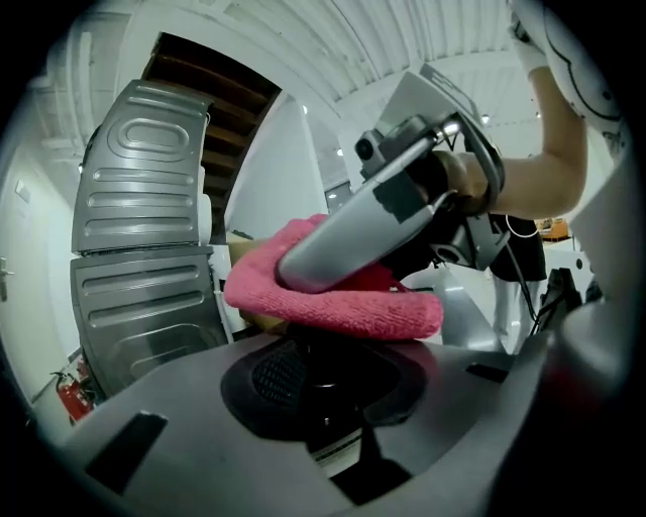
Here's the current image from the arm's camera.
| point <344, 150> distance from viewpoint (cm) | 181.9 |
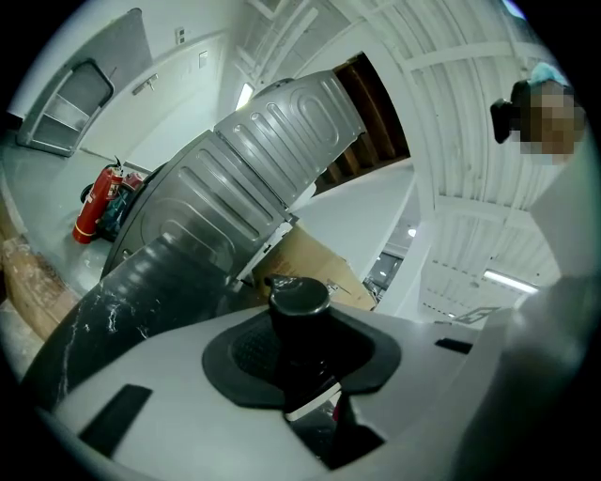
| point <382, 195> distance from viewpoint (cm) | 143.4 |
